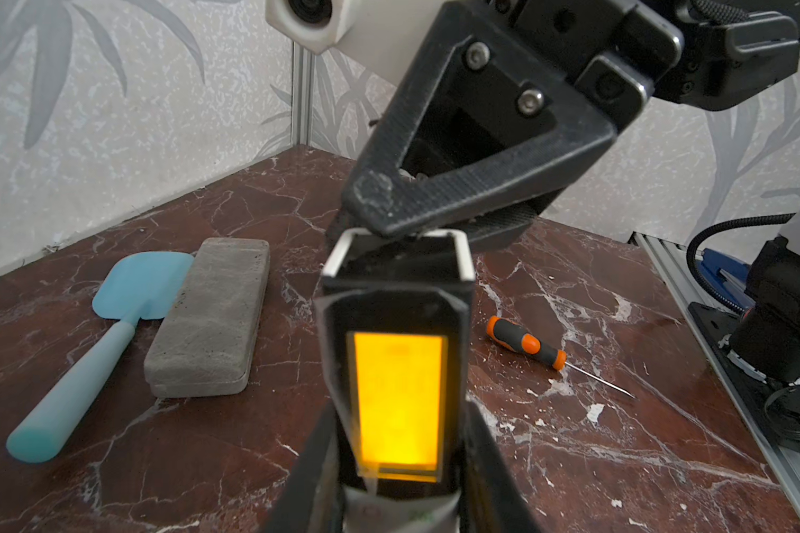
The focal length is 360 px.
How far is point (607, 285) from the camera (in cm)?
51.6
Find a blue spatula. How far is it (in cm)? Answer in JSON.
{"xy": [138, 290], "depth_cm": 33.1}
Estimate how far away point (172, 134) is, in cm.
52.1
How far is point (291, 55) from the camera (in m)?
0.730
